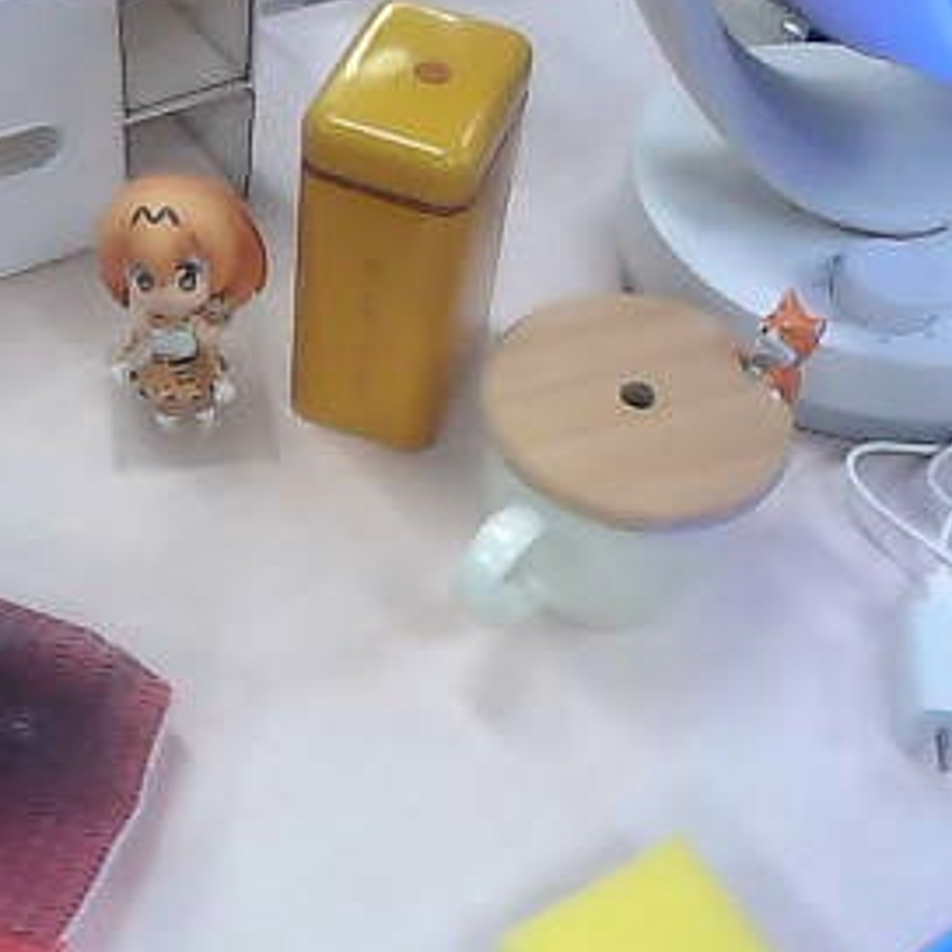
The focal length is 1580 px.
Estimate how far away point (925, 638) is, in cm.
54.9
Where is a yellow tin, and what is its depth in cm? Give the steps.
Location: (411, 124)
Opposite edges: (358, 433), (432, 8)
Span in pixels = √((432 - 358)² + (433 - 8)²) = 431 px
Actual span ≈ 15.3 cm
Depth = focal length × actual span / span in pixels = 1580 × 15.3 / 431 = 56.1 cm
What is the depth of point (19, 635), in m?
0.493
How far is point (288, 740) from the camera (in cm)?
52.4
